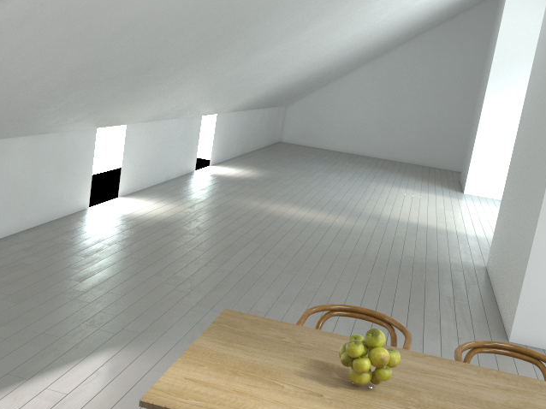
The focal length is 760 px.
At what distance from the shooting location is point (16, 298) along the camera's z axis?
17.1 feet

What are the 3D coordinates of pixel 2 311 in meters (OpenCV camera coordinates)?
(-1.80, 0.71, 4.92)

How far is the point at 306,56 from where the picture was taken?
1164cm

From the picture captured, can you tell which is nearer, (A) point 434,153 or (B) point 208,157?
(A) point 434,153

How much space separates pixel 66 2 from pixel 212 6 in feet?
6.11

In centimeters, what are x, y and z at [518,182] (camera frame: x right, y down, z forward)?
(234, -21, 749)

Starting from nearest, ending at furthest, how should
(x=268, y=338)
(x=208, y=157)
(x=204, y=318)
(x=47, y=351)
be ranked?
1. (x=268, y=338)
2. (x=47, y=351)
3. (x=204, y=318)
4. (x=208, y=157)

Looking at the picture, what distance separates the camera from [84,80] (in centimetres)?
588

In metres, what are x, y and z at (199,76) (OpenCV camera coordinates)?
(-0.81, -1.42, 8.44)

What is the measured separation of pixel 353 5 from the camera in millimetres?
9103

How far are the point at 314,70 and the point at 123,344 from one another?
10.3 metres

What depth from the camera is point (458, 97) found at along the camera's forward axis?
1849 centimetres

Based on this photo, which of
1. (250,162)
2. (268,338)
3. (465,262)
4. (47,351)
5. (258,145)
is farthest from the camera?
(258,145)

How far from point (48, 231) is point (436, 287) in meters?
3.77

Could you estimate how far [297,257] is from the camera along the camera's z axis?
303 inches

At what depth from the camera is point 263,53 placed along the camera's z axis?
9.14 m

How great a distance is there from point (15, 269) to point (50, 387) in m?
2.09

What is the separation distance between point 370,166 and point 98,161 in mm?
9471

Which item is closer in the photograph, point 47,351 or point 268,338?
point 268,338

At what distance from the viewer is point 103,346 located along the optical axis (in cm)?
464

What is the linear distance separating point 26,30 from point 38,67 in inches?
31.7

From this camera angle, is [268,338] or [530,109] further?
[530,109]

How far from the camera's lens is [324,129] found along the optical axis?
19211 millimetres
